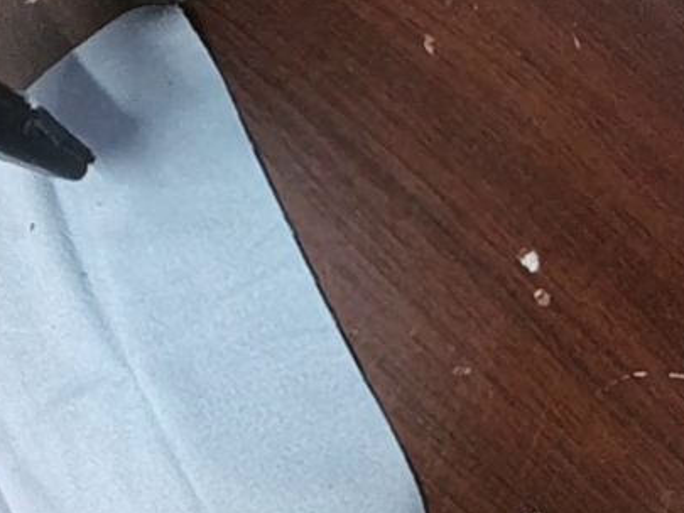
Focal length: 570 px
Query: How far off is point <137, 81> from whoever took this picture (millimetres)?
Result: 104 mm
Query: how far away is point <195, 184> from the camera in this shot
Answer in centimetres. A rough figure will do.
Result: 10 cm
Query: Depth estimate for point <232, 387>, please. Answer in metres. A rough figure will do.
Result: 0.10 m
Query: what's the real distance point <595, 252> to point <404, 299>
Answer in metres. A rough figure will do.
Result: 0.03 m
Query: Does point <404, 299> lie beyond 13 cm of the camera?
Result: no
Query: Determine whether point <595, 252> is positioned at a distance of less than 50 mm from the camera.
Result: no
